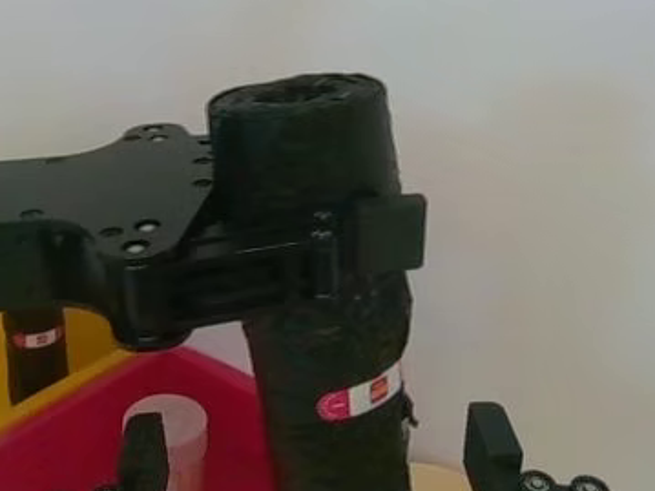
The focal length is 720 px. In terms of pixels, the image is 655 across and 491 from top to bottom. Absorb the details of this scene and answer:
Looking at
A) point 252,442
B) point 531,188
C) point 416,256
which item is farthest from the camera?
point 252,442

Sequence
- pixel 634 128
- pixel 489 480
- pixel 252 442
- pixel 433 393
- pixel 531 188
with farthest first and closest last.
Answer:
1. pixel 252 442
2. pixel 433 393
3. pixel 531 188
4. pixel 634 128
5. pixel 489 480

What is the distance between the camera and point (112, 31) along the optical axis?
0.466 m

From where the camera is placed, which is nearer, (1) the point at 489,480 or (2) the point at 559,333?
(1) the point at 489,480

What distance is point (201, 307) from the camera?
0.525 ft

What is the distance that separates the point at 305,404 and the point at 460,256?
0.211 meters

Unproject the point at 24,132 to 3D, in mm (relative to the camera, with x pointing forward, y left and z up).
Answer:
(546, 235, 88)

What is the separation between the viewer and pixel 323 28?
0.385 metres

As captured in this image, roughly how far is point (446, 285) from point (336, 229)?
9.43 inches

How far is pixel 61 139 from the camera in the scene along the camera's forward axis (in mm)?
528

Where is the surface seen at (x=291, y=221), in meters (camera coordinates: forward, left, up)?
(0.167, 0.009, 0.005)

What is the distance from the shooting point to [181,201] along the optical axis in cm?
17.1

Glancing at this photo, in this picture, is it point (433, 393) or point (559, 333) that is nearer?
point (559, 333)

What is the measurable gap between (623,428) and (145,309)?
0.973ft

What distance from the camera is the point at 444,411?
1.386 feet

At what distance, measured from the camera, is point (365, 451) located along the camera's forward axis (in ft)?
0.667

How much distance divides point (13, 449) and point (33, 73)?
27.3 cm

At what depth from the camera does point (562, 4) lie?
0.319 metres

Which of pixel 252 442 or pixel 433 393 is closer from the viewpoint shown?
pixel 433 393

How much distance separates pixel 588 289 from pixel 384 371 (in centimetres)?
19.6

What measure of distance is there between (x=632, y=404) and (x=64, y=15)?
42.4 centimetres

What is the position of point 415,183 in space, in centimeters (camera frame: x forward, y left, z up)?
(38.8, -4.6, 3.3)

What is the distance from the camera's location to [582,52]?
0.321m
